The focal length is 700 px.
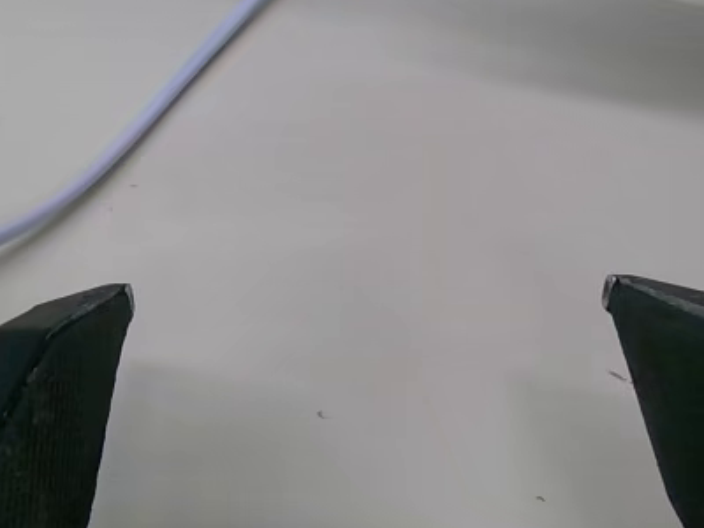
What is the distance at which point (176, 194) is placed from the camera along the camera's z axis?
0.157m

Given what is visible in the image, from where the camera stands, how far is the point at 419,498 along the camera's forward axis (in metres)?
0.117

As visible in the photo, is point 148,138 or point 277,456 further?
point 148,138

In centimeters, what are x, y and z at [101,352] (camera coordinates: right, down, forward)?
(-3.2, 1.2, 8.8)

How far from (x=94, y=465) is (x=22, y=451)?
0.072 feet

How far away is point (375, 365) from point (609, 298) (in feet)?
0.151

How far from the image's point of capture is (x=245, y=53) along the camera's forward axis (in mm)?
199

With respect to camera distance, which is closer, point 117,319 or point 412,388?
point 117,319

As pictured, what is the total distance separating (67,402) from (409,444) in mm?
66

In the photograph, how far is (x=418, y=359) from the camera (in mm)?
136

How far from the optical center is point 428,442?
0.125 meters

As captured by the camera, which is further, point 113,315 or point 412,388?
point 412,388

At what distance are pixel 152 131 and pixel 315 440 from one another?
0.092 metres

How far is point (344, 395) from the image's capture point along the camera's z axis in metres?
0.128

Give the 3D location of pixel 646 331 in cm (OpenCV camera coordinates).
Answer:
(3.9, 0.9, 9.5)

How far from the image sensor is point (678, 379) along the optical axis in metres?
0.087

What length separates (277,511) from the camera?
10.8cm

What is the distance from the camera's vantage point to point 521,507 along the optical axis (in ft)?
0.383

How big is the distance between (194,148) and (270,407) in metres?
0.075

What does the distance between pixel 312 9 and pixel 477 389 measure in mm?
142

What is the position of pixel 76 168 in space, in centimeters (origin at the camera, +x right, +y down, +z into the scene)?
(-6.5, -2.3, 15.8)
